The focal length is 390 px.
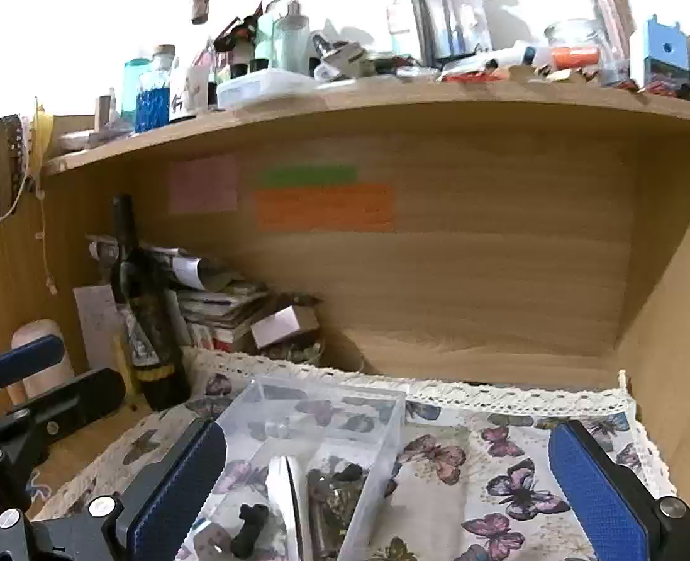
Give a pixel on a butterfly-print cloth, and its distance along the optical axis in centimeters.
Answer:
(497, 536), 25.5 centimeters

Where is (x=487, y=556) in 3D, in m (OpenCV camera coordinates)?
(0.109, 0.218, 0.236)

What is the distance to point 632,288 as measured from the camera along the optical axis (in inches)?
15.22

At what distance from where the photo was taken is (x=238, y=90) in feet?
0.895

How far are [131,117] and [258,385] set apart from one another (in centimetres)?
41.0

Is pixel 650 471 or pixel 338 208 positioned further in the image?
pixel 338 208

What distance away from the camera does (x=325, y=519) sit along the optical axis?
276 mm

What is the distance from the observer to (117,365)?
1.687 ft

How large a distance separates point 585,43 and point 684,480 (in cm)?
41.7

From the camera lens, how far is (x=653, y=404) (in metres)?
0.290

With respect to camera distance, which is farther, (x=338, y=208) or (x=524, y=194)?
(x=338, y=208)

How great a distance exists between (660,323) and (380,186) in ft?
1.232

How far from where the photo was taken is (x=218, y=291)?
0.537 m

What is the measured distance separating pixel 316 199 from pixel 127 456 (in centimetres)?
41.2

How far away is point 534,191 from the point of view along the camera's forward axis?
1.409 ft

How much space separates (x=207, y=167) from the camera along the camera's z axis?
1.870 feet

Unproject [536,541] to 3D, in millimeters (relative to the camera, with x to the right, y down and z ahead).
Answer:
(155, 215, 239)

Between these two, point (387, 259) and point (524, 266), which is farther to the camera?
point (387, 259)
